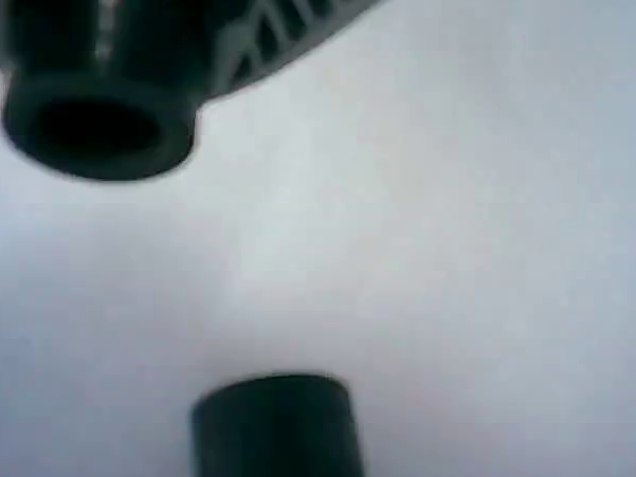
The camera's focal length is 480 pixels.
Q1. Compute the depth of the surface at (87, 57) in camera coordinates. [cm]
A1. 6.0

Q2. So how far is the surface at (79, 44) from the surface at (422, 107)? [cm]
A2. 11.1

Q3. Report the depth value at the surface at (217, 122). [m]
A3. 0.156

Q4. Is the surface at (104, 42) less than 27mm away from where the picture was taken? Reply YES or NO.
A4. NO

